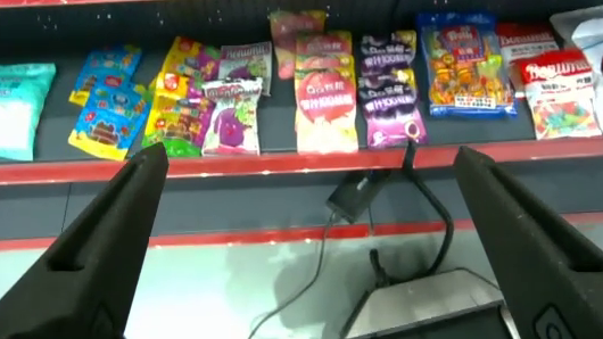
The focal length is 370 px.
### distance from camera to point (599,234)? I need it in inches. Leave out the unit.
46

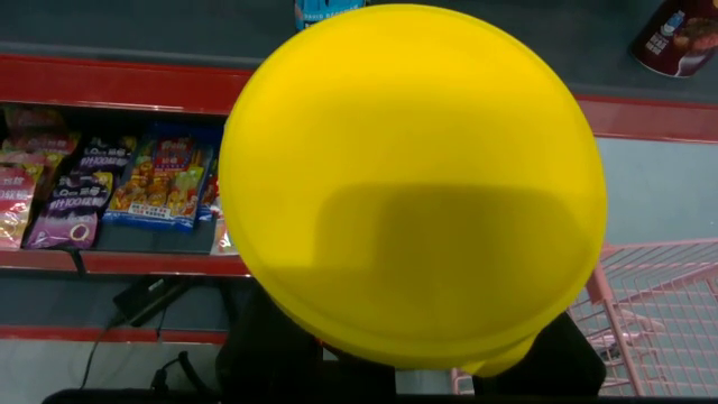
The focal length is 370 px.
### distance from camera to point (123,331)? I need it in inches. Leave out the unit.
39

